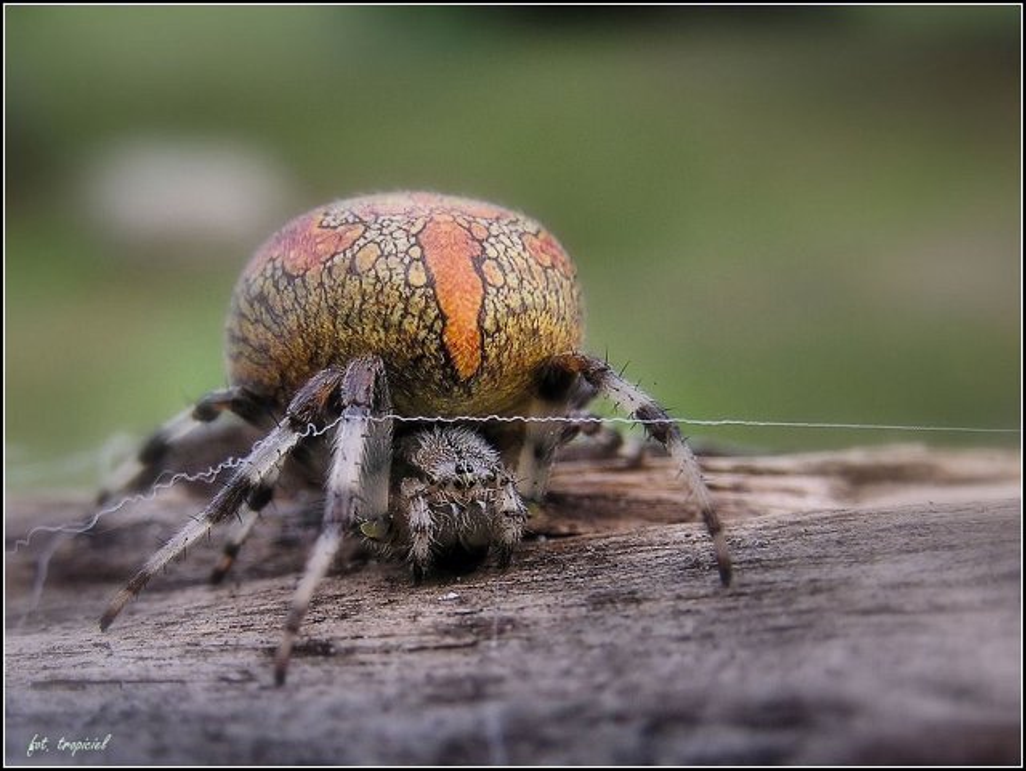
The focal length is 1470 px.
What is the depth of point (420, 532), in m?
0.047
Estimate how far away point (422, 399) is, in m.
0.048
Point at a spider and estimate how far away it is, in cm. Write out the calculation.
Position in the image: (388, 361)
Opposite edges: (114, 481), (581, 332)
Size in pixels = √((581 - 114)² + (481 - 332)²) = 490 px
Actual size ≈ 1.6 cm
Depth = focal length · actual size / size in pixels = 1470 · 1.6 / 490 = 4.8 cm
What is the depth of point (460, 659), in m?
0.040
